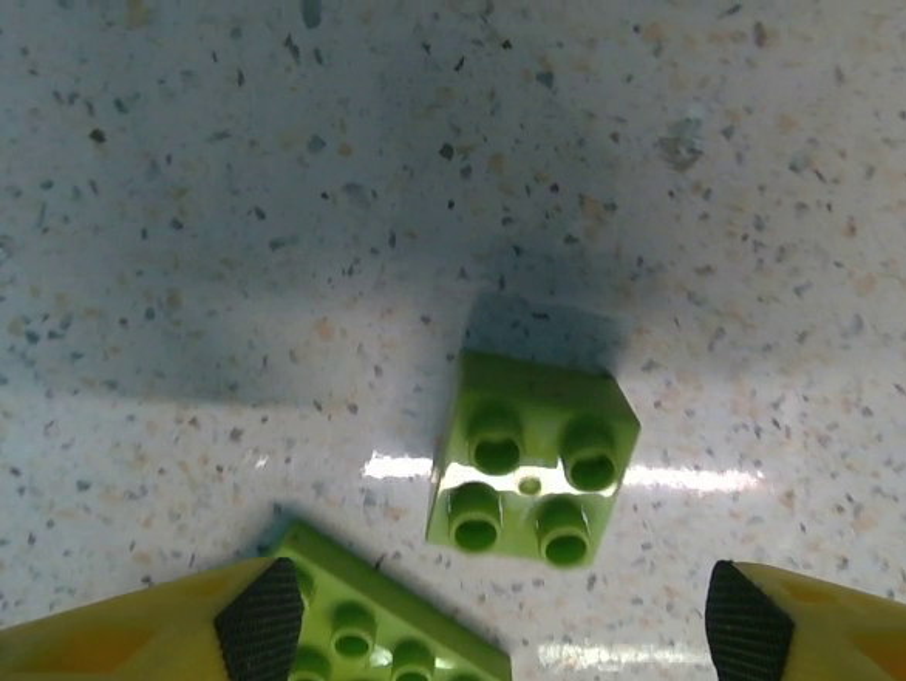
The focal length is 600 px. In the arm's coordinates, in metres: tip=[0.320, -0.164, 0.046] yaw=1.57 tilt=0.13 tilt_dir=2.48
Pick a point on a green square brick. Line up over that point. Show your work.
Green square brick: pixel (531, 465)
Where the gripper would land: (497, 542)
Error right in the image ≈ 0.006 m
Error up in the image ≈ 0.014 m
Image right, in the arm's axes = (cos(yaw), sin(yaw)) = (cos(1.57), sin(1.57)) = (0.001, 1.000)
Image up, in the arm's axes = (-sin(yaw), cos(yaw)) = (-1.000, 0.001)
Move = error right × image right + error up × image up = 0.006 × (0.001, 1.000) + 0.014 × (-1.000, 0.001) = (-0.014, 0.006) m
Goal = tip + move = (0.320, -0.164) + (-0.014, 0.006) = (0.306, -0.158) m
Distance to move = √((-0.014)² + 0.006²) = 0.015 m
Lined up before moving (within 0.02 m)? 0.015 < 0.02, so yes
